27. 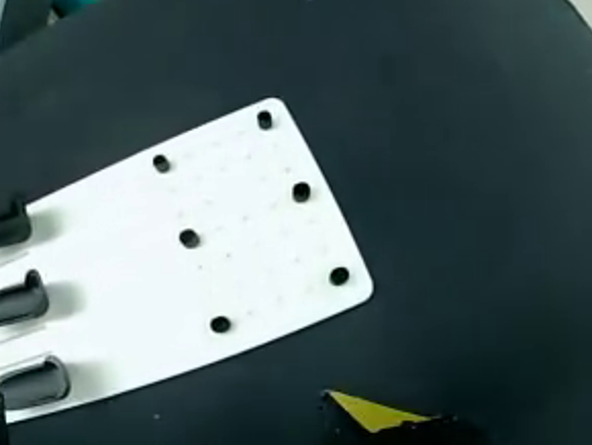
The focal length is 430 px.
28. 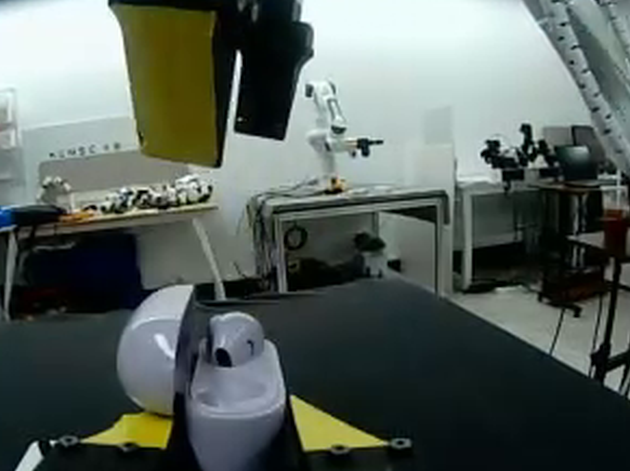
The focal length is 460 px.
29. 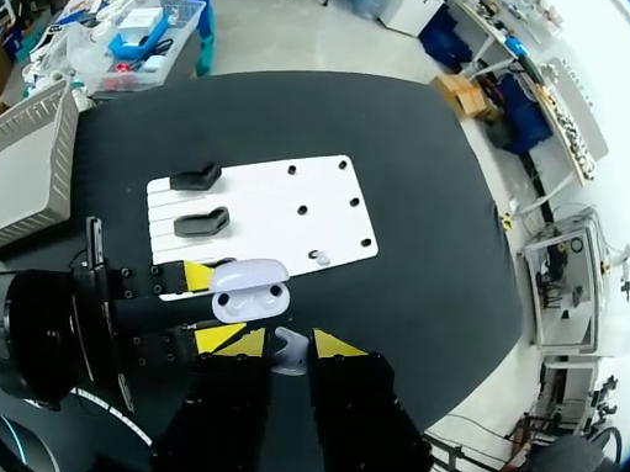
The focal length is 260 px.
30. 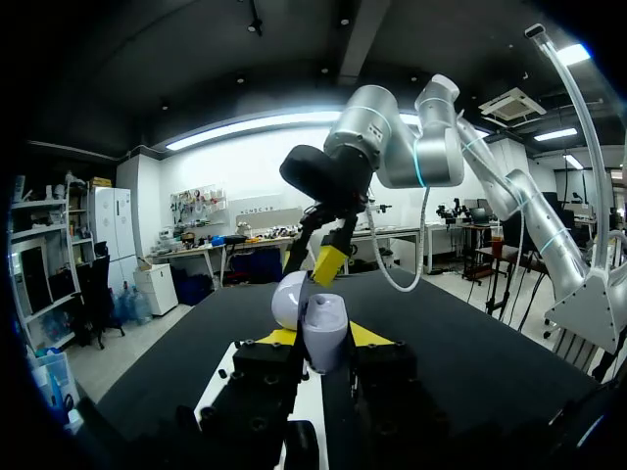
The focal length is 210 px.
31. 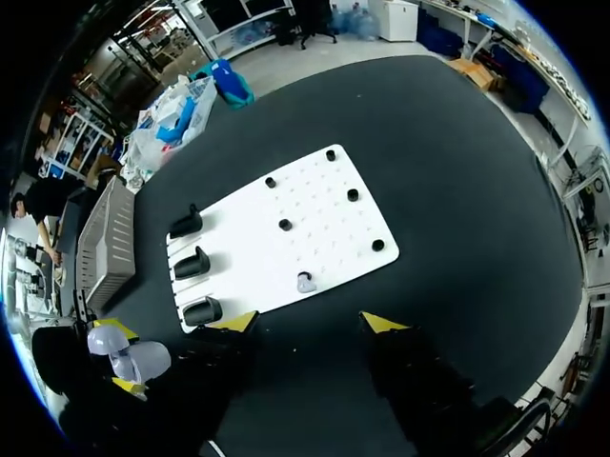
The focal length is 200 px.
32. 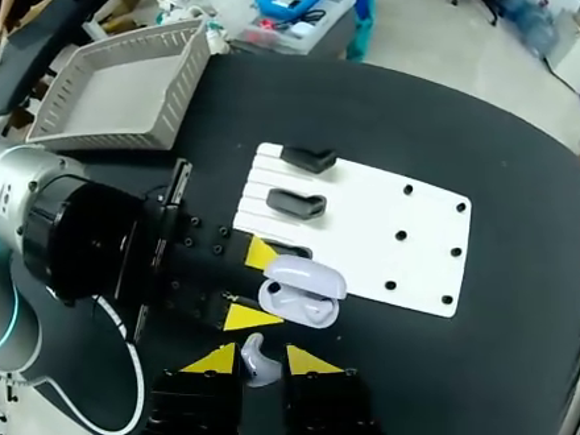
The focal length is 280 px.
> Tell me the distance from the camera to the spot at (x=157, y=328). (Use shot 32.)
roughly 31.7 centimetres
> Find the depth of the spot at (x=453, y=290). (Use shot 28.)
roughly 317.5 centimetres
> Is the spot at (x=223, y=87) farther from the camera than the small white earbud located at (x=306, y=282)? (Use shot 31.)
yes
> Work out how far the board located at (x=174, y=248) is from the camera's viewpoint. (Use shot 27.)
roughly 28.1 centimetres
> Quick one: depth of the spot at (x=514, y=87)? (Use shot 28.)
roughly 342.4 centimetres
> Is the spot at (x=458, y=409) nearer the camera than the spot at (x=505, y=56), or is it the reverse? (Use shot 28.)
the spot at (x=458, y=409)
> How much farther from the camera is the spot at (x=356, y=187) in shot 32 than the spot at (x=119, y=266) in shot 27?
6.4 centimetres
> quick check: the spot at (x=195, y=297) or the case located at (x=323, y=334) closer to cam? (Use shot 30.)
the case located at (x=323, y=334)
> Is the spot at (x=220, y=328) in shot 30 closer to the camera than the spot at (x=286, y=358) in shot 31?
no
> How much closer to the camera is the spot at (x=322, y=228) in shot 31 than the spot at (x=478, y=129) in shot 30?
251.3 centimetres
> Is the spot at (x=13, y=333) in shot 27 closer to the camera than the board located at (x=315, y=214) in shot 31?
no
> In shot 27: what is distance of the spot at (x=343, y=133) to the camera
roughly 31.7 centimetres
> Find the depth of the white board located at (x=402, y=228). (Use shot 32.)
roughly 32.3 centimetres
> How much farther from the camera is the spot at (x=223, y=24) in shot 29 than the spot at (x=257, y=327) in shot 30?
99.0 centimetres
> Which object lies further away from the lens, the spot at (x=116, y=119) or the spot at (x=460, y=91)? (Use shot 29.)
the spot at (x=460, y=91)
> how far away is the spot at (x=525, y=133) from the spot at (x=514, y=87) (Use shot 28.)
roughly 58.4 centimetres
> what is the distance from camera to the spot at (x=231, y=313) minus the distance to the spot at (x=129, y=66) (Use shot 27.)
roughly -6.5 centimetres
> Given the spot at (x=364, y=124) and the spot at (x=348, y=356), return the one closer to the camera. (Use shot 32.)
the spot at (x=348, y=356)
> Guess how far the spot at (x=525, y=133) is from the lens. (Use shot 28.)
roughly 308.9 centimetres
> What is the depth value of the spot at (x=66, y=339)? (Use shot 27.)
roughly 25.9 centimetres
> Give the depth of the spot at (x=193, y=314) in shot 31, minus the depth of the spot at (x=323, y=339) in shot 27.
-7.7 centimetres
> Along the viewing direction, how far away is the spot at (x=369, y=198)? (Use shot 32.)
roughly 33.5 centimetres
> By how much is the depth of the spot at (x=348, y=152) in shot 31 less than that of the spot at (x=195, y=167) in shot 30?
259.7 centimetres
